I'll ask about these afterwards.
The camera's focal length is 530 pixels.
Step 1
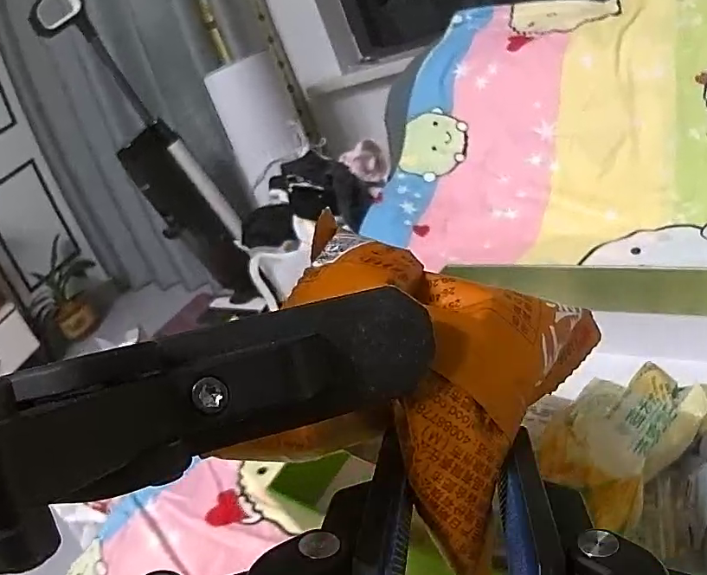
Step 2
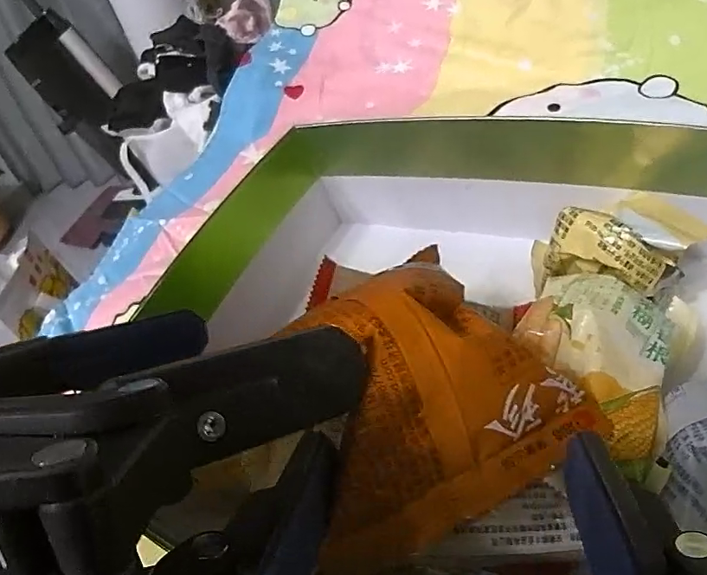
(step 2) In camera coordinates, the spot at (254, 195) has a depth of 25.9 cm.
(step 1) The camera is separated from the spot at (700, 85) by 37.8 cm.
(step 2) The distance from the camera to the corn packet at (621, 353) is 13.9 cm.
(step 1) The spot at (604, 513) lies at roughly 16.1 cm from the camera.
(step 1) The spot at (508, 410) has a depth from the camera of 9.9 cm.
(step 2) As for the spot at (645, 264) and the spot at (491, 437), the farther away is the spot at (645, 264).
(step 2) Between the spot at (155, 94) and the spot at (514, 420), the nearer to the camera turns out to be the spot at (514, 420).
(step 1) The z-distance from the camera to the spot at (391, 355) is 8.3 cm.
